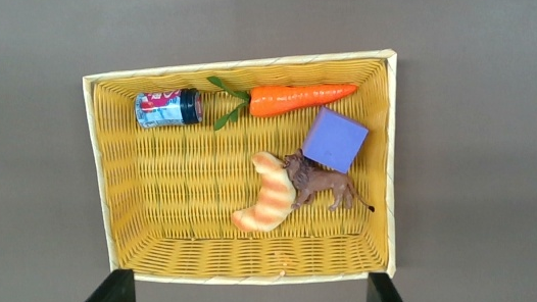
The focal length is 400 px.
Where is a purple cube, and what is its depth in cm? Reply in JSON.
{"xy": [334, 140], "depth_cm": 48.7}
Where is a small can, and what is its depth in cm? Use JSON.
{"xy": [178, 107], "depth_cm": 50.7}
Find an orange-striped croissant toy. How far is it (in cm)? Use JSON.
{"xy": [277, 194], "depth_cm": 53.5}
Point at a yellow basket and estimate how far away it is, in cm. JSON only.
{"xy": [173, 182], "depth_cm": 57.7}
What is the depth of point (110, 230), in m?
0.540
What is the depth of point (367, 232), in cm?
55.9
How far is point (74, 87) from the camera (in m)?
0.567
